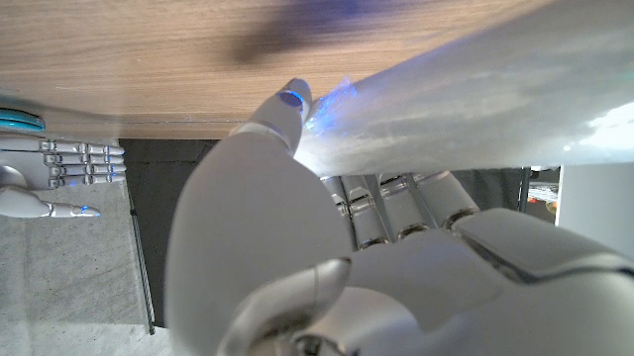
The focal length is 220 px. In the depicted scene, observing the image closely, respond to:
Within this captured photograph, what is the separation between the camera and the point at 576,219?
1.247 meters

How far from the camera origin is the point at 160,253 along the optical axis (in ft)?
3.407

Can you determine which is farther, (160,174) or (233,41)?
(160,174)

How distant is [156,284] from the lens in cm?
108.2

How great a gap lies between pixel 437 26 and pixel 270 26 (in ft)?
0.397

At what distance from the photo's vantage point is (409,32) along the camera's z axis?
166 millimetres

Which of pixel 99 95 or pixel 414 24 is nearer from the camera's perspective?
pixel 414 24

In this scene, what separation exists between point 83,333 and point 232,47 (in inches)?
49.16

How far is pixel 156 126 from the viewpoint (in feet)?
1.846

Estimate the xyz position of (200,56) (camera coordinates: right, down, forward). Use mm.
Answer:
(-113, -117, 211)

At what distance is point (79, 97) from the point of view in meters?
0.345

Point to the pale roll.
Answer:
(475, 99)

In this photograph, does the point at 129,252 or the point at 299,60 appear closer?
the point at 299,60

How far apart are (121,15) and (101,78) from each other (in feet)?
0.566

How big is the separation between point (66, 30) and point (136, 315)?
133.0cm

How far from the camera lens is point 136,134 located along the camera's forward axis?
0.716 meters

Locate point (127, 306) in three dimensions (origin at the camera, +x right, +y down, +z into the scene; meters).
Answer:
(-0.894, 0.505, 1.029)

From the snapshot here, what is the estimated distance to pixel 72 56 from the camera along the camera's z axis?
21.8cm
